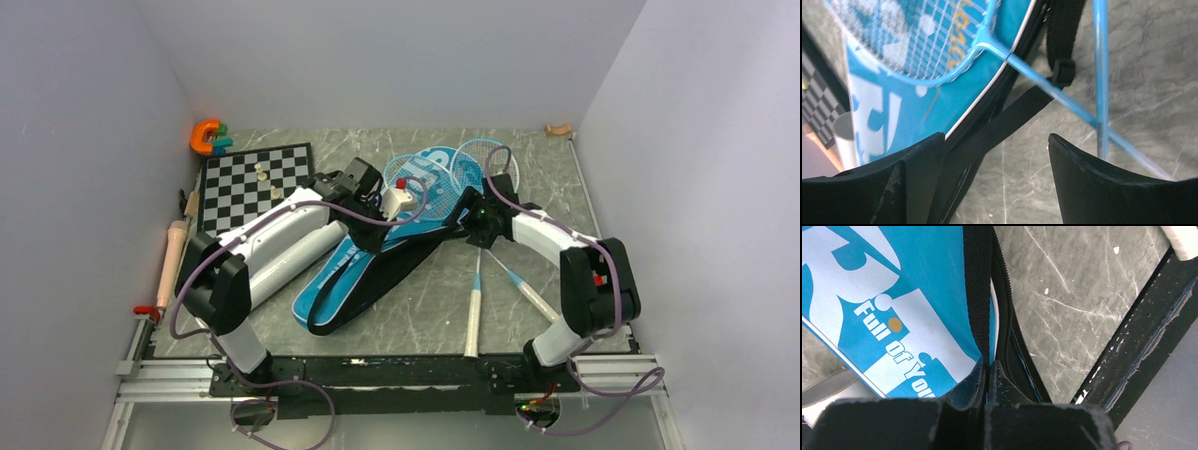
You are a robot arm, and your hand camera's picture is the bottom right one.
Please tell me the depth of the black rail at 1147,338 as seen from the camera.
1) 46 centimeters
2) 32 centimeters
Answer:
2
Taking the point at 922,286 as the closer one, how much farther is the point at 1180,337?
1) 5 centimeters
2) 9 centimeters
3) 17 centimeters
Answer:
3
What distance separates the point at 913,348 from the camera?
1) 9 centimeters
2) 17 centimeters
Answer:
2
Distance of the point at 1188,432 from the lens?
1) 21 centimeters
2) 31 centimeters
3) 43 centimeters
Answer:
3
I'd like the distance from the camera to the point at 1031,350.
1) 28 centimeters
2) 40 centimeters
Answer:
1
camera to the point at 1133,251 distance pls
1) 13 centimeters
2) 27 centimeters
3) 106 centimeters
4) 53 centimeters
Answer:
2
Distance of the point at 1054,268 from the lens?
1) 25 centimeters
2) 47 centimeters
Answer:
1
